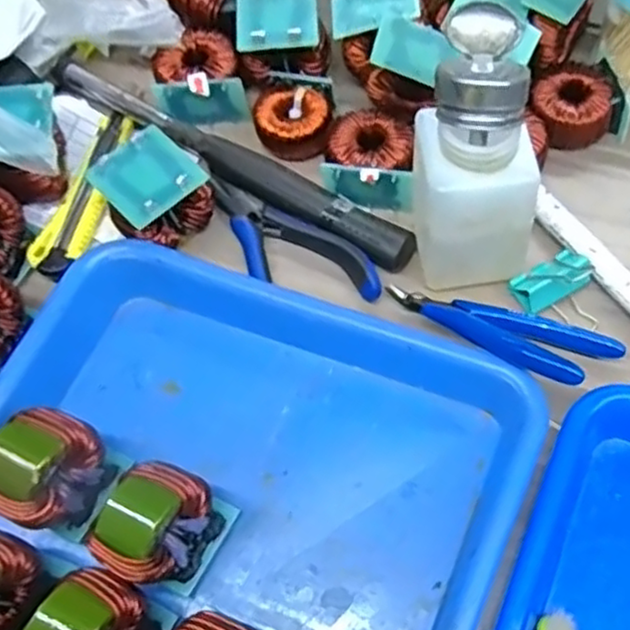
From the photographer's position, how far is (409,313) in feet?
1.23

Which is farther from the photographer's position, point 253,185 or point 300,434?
point 253,185

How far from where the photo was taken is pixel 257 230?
400 mm

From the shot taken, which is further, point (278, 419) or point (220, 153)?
point (220, 153)

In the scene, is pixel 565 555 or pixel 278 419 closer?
pixel 565 555

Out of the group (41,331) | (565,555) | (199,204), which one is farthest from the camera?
(199,204)

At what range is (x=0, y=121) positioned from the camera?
15.09 inches

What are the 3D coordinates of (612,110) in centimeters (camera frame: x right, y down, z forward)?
(17.4, -11.9, 40.1)

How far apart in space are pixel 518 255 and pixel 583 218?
6.1 cm

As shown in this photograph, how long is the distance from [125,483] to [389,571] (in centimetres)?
12.0

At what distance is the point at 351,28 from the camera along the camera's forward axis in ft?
1.37

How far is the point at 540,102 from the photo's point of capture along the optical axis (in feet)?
1.33

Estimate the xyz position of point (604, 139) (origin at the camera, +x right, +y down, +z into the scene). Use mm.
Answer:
(176, -106, 414)

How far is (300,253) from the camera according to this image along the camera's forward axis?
405 millimetres

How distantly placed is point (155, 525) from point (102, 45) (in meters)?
0.33

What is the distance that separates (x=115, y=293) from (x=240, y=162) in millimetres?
101

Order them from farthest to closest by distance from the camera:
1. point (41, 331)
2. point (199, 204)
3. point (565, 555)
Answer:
1. point (199, 204)
2. point (41, 331)
3. point (565, 555)

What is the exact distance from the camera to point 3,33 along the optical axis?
441 millimetres

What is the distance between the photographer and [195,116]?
1.480ft

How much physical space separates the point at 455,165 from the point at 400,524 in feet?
0.55

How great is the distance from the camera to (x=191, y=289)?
0.38 meters

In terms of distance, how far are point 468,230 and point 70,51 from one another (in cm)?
28.6

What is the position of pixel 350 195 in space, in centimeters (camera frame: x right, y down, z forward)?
(2.2, -6.5, 40.1)
